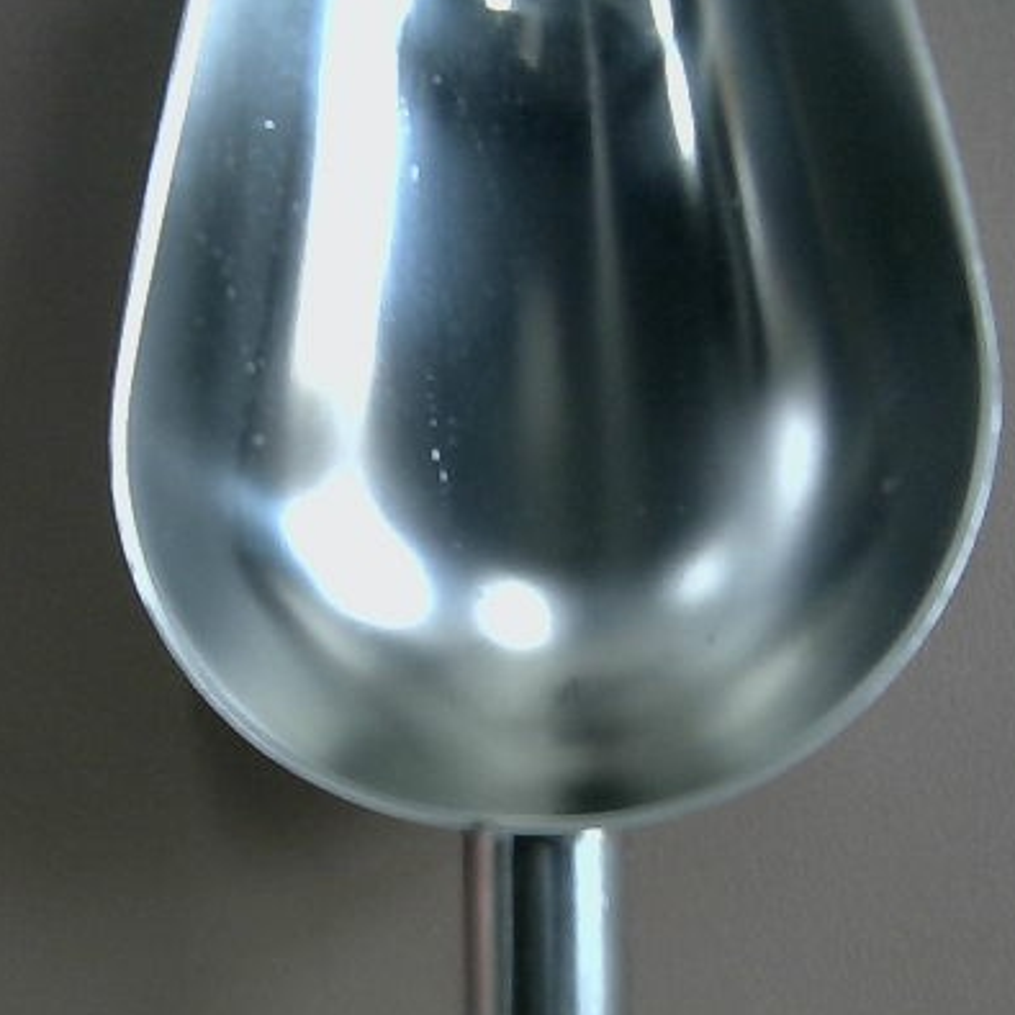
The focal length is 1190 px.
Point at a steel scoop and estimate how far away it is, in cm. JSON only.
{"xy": [553, 379], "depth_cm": 14.3}
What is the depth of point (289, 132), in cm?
14.1
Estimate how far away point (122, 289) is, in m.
0.181
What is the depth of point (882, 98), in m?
0.137
